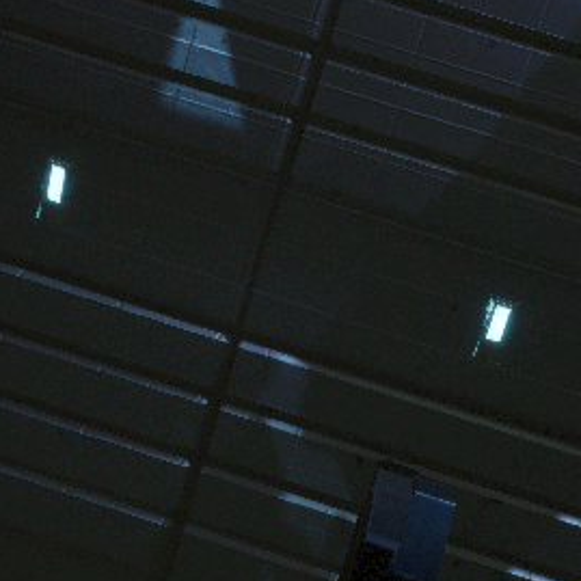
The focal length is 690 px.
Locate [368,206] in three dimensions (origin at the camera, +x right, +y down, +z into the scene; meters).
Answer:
(1.14, -1.13, 9.79)

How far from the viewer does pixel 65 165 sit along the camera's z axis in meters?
10.5

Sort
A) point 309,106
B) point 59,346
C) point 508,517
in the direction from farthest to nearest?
point 59,346 → point 309,106 → point 508,517

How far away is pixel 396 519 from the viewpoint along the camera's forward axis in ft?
22.4

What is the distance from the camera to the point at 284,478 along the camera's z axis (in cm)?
975

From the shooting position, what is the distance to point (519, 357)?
9461mm

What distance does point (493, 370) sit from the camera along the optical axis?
9.52 m

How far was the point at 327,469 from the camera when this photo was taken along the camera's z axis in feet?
31.7

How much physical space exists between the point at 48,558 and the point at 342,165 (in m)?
7.26

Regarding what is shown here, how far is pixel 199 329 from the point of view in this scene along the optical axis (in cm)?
1012

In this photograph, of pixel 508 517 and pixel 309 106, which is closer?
pixel 508 517

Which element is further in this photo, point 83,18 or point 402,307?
point 83,18

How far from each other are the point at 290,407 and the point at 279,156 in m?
3.52

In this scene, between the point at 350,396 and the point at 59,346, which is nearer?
the point at 350,396

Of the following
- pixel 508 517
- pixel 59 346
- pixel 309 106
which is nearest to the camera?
pixel 508 517

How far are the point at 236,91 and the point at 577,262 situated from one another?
17.4 feet

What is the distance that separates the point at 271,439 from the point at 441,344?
2.79 metres

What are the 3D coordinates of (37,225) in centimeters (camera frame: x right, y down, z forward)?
(-359, -87, 1075)

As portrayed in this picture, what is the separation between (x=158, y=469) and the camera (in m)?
10.1

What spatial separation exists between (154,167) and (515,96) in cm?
516

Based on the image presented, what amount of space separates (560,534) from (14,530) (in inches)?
317

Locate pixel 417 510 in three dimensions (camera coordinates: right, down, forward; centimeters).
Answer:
(103, 177, 528)

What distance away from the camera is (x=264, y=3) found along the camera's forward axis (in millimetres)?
10082
